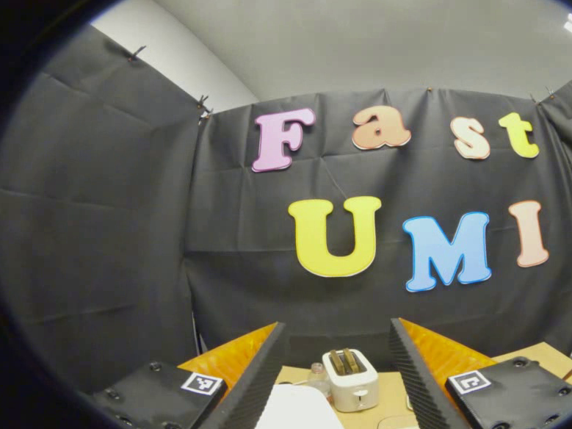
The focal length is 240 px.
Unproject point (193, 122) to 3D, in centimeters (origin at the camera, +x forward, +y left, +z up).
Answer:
(112.2, 53.0, 55.4)

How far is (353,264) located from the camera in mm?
808

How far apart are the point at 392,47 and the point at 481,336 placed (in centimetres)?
240.3

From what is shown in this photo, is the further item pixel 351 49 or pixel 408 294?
pixel 351 49

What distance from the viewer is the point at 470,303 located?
596 millimetres

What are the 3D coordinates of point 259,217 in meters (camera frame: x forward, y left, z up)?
(0.962, 0.110, -0.015)

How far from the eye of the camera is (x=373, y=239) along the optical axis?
0.811 meters

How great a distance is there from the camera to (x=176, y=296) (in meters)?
0.909

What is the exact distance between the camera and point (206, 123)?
1.187m

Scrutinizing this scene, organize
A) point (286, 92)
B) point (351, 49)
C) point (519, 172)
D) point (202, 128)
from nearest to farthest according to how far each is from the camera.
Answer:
point (519, 172), point (202, 128), point (351, 49), point (286, 92)

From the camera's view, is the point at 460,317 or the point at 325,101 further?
the point at 325,101

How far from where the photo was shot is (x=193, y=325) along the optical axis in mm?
939

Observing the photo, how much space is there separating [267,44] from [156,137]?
162.3cm

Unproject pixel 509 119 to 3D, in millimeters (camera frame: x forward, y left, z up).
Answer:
(654, -1045, 558)

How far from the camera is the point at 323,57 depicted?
1.748 meters

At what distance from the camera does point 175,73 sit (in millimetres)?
1386

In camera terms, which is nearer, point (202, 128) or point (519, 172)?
point (519, 172)

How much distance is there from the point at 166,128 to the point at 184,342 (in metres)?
1.102

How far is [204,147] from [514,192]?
1.469 meters

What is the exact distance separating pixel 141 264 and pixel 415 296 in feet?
3.458

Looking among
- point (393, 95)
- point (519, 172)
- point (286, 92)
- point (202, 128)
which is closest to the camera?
point (519, 172)

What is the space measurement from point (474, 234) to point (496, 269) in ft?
0.595

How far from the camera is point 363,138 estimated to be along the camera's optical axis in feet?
3.022
